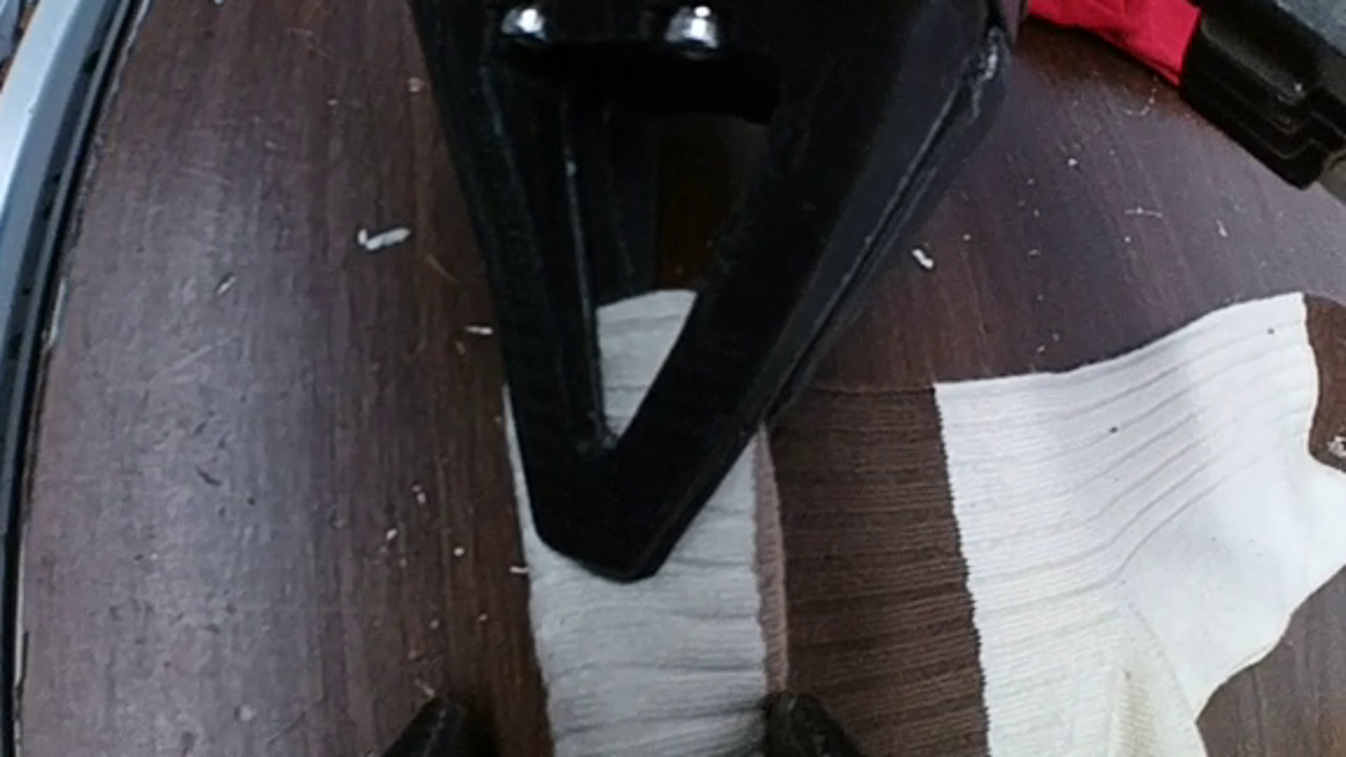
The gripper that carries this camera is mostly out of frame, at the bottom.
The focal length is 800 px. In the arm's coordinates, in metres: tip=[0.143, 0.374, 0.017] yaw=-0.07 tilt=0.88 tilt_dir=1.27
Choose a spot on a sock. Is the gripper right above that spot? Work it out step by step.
Sock: pixel (1043, 561)
Going straight down, the gripper lands at: (622, 738)
Error right in the image ≈ 0.083 m
Error up in the image ≈ 0.022 m
Image right, in the arm's axes = (cos(yaw), sin(yaw)) = (cos(-0.07), sin(-0.07)) = (0.998, -0.070)
Image up, in the arm's axes = (-sin(yaw), cos(yaw)) = (0.070, 0.998)
Move = error right * image right + error up * image up = 0.083 * (0.998, -0.070) + 0.022 * (0.070, 0.998) = (0.084, 0.016) m
Goal = tip + move = (0.143, 0.374) + (0.084, 0.016) = (0.227, 0.390) m
Distance to move = sqrt(0.084^2 + 0.016^2) = 0.086 m
Lined up (within 0.02 m)? 0.086 >= 0.02, so no
